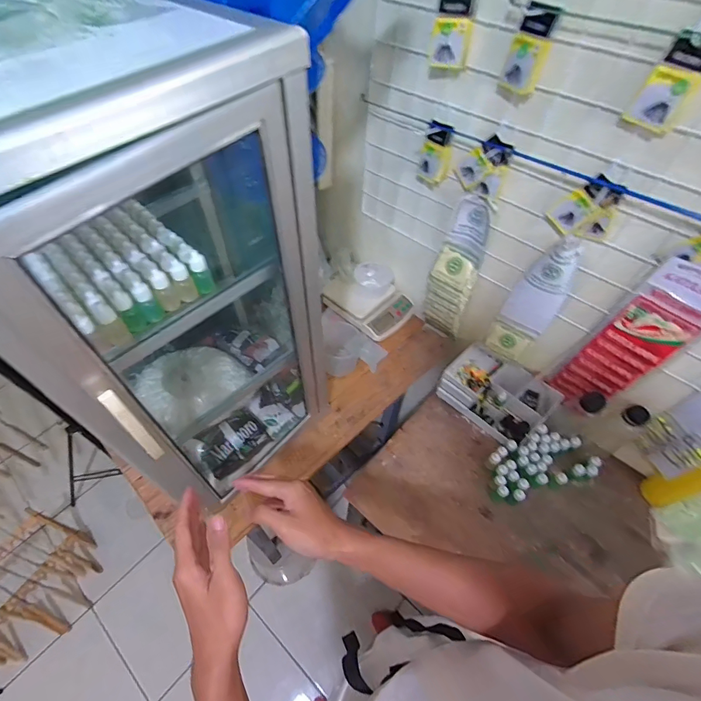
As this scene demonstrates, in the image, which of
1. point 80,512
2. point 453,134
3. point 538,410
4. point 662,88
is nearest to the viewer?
point 662,88

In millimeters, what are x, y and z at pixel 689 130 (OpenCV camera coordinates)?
(410, -269, 540)

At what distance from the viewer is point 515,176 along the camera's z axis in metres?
0.706

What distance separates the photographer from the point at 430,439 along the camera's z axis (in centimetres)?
95.2

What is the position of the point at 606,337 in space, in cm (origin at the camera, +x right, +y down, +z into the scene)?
(44.5, -2.2, 75.2)

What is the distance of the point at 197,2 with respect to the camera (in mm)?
387

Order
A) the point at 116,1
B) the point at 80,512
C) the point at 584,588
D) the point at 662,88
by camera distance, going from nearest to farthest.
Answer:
the point at 116,1
the point at 662,88
the point at 584,588
the point at 80,512

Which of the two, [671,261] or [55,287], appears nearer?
[55,287]

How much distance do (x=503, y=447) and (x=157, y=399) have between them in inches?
29.34

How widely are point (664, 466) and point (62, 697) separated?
1788mm

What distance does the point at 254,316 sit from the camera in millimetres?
867

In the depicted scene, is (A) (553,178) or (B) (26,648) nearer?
(A) (553,178)

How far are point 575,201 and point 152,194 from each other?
66.0 centimetres

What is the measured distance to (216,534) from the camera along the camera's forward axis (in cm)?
39.9

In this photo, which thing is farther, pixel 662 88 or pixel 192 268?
pixel 662 88

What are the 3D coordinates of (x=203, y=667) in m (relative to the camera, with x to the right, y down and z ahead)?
(-0.146, 0.310, 0.365)

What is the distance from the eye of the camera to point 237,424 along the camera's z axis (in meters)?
0.757

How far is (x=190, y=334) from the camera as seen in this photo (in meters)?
0.901

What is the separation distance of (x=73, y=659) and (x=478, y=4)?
77.36 inches

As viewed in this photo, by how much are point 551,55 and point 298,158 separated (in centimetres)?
41.7

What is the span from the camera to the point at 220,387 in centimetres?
74.7

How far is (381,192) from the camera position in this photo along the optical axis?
0.932m

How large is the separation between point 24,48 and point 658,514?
4.031 feet
